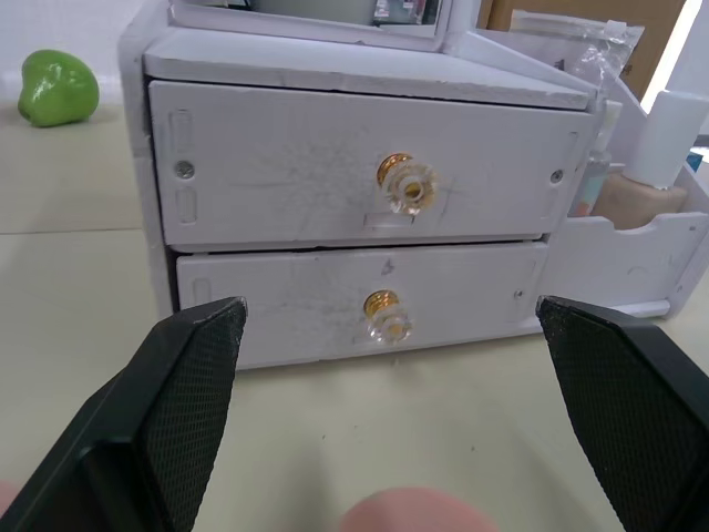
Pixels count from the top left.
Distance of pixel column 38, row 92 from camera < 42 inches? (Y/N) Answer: Y.
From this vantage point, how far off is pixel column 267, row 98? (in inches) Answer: The camera is 5 inches from pixel column 267, row 98.
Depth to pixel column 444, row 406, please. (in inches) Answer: The depth is 7 inches.
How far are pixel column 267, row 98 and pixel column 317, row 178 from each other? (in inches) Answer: Close to 1 inch.
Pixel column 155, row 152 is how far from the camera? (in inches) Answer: I'd say 5 inches.
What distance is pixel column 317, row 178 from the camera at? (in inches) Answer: Around 6 inches.
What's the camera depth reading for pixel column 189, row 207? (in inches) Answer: The depth is 5 inches.
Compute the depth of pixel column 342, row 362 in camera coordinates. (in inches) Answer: Looks like 8 inches.
